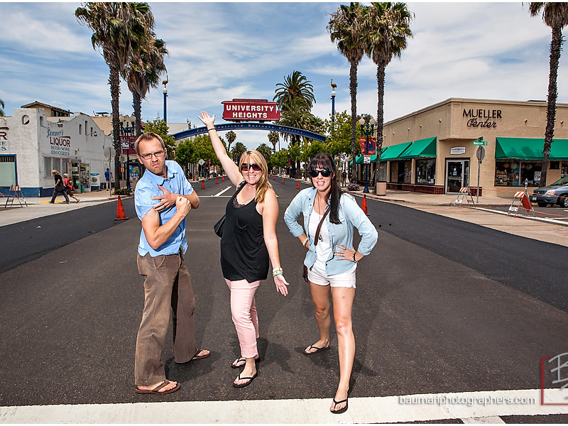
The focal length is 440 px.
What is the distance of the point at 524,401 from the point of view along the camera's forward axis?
10.9ft

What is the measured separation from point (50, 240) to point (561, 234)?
1334 centimetres

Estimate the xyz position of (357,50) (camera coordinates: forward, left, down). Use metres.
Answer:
(33.40, -5.57, -12.30)

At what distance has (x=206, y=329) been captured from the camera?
4.79 metres

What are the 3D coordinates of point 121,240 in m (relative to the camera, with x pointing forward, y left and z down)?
(10.80, 3.98, 0.67)

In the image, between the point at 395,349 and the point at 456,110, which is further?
the point at 456,110

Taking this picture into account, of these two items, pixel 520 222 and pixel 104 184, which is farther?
pixel 104 184

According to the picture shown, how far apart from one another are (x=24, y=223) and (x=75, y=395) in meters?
13.2

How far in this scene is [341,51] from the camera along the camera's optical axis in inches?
1363

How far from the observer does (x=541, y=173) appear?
2587 cm

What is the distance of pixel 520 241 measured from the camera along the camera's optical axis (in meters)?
10.8

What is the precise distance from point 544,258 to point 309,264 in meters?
7.16

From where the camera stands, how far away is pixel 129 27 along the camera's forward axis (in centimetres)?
2753

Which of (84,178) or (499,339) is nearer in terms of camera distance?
(499,339)

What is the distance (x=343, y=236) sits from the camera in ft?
11.5

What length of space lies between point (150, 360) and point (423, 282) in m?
4.70

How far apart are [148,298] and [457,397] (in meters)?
2.50

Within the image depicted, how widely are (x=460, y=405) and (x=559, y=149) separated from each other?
1199 inches

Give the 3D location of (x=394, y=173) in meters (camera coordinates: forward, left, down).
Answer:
(38.33, -9.61, -3.43)

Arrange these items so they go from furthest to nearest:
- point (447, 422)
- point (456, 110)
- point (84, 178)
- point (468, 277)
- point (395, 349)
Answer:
point (84, 178) > point (456, 110) > point (468, 277) > point (395, 349) > point (447, 422)

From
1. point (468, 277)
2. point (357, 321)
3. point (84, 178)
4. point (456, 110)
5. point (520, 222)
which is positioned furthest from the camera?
point (84, 178)

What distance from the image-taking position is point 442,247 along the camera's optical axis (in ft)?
32.8

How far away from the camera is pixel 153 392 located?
11.2 ft
